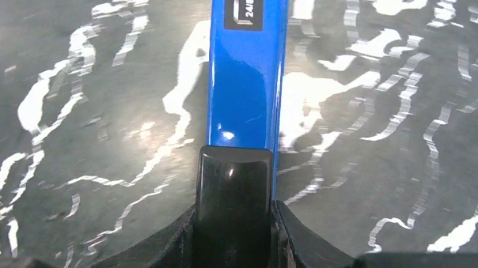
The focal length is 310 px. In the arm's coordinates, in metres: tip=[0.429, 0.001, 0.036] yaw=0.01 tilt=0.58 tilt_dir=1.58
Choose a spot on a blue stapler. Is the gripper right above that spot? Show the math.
Blue stapler: pixel (245, 66)
Where the gripper would land: (236, 206)
Error right in the picture ~ 0.005 m
Error up in the picture ~ 0.064 m
Picture right, in the arm's axes = (cos(yaw), sin(yaw)) = (cos(0.01), sin(0.01)) = (1.000, 0.010)
Picture up, in the arm's axes = (-sin(yaw), cos(yaw)) = (-0.010, 1.000)
Move = error right * picture right + error up * picture up = 0.005 * (1.000, 0.010) + 0.064 * (-0.010, 1.000) = (0.004, 0.064) m
Target = tip + move = (0.429, 0.001) + (0.004, 0.064) = (0.433, 0.065) m
Length of the move = sqrt(0.004**2 + 0.064**2) = 0.064 m
Lined up (within 0.02 m)? 0.064 >= 0.02, so no
